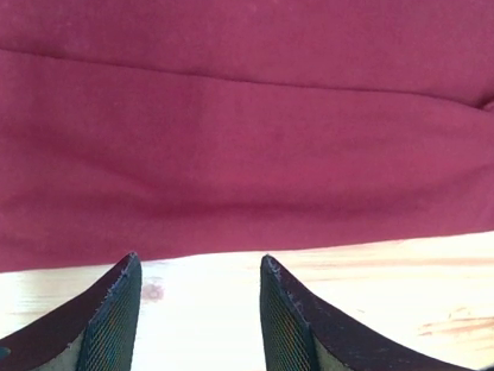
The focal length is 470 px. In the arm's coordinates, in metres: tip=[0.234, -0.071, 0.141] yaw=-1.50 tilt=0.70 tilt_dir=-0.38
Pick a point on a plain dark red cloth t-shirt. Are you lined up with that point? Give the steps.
Plain dark red cloth t-shirt: at (207, 94)
Where the gripper would land if it went straight down: (121, 187)
Offset right in the image ≈ 0.052 m
Offset up in the image ≈ 0.053 m
Image right, in the arm's axes = (cos(yaw), sin(yaw)) = (cos(-1.50), sin(-1.50)) = (0.071, -0.997)
Image up, in the arm's axes = (-sin(yaw), cos(yaw)) = (0.997, 0.071)
Move = offset right × image right + offset up × image up = 0.052 × (0.071, -0.997) + 0.053 × (0.997, 0.071) = (0.057, -0.048) m
Target = tip + move = (0.234, -0.071) + (0.057, -0.048) = (0.291, -0.119) m
Distance to move = √(0.057² + (-0.048)²) = 0.075 m
Lined up (within 0.02 m)? 0.075 ≥ 0.02, so no
